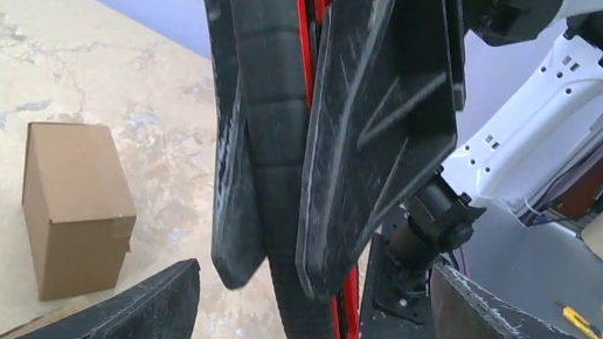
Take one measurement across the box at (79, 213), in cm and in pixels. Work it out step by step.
Real size ~ 14.7 cm
Opposite edges: (63, 124), (94, 291)
Size in the image = sqrt((94 - 63)**2 + (291 - 124)**2) = 170 px
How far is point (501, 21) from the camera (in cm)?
24.0
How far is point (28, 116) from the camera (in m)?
0.507
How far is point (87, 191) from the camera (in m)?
0.353
